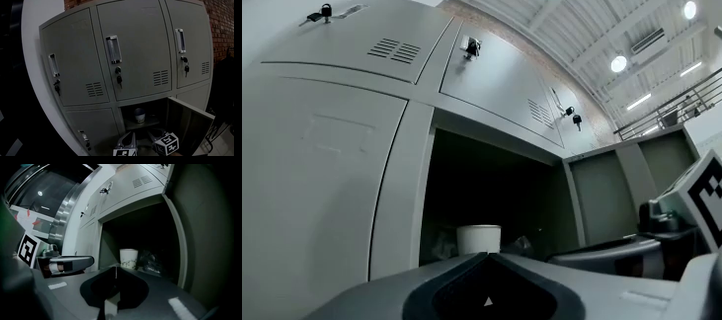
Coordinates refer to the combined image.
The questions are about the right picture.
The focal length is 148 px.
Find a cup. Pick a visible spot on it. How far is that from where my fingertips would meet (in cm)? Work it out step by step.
Where the fingertips would meet: at (492, 247), depth ≈ 11.0 cm
Cup: at (479, 238), depth ≈ 20.5 cm
Ahead = object depth - fingertip depth = 20.5 - 11.0 = 9.5 cm
Right of the fingertips ≈ -1.2 cm
Down from the fingertips ≈ 3.3 cm
Straight-line distance = √(ahead² + right² + down²) = √(9.5² + (-1.2)² + 3.3²) = 10.1 cm
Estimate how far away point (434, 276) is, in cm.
6.9
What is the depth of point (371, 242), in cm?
9.0
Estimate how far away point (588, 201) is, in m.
0.232
